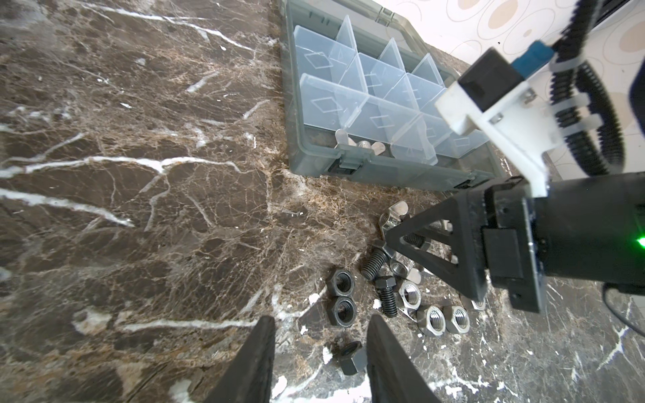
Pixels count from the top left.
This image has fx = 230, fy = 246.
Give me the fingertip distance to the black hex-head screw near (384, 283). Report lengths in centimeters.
~12.3 centimeters
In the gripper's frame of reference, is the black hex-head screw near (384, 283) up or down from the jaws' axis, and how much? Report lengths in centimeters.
6.5 centimeters down
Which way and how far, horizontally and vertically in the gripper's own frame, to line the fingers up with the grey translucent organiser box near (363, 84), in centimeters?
4.6 centimeters right, then 8.2 centimeters up
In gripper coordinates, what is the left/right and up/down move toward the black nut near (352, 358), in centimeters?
2.3 centimeters right, then 7.9 centimeters down
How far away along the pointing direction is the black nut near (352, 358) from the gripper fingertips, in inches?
~1.3 inches
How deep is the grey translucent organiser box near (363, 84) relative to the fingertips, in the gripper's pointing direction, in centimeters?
~20.0 centimeters
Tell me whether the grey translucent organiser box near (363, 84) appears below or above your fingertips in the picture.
above
